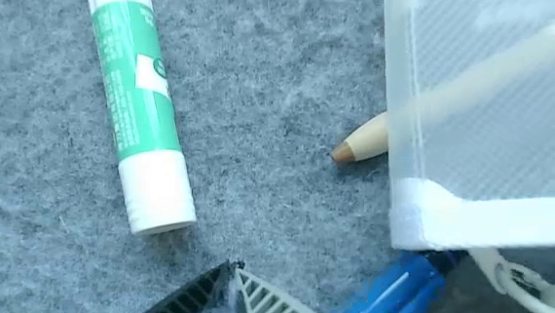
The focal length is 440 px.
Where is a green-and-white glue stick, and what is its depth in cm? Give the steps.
Position in the image: (142, 101)
Opposite edges: (108, 106), (168, 94)
Span in the image = sqrt((168 - 108)^2 + (106 - 94)^2) = 61 px
Physical span ≈ 1.8 cm
Distance = focal length * physical span / span in the image = 440 * 1.8 / 61 = 13.0 cm
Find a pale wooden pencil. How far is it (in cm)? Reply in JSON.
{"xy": [360, 142], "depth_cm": 13.0}
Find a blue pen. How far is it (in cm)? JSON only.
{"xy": [390, 302], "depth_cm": 12.4}
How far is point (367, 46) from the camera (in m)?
0.139
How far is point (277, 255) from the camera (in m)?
0.137
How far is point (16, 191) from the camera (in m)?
0.151
